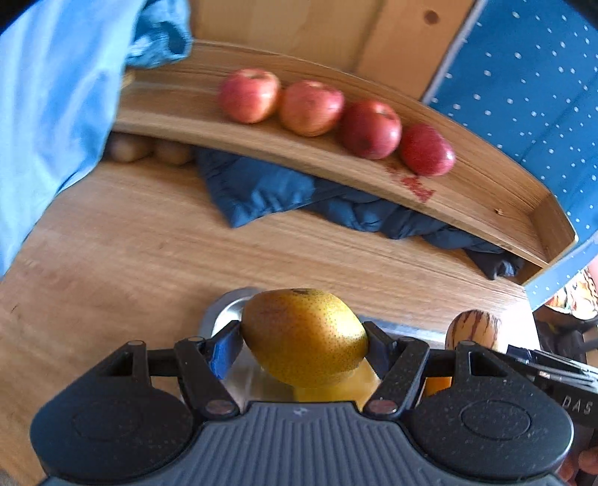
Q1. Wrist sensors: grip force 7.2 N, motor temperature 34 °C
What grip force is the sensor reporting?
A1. 7.2 N

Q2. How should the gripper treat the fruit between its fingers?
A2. Hold it with gentle, steady pressure so the skin doesn't bruise.

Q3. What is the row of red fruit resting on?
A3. A curved wooden shelf

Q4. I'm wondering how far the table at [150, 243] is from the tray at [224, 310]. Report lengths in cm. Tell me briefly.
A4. It's about 10.2 cm.

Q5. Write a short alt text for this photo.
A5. Robot gripper holding a yellowish fruit

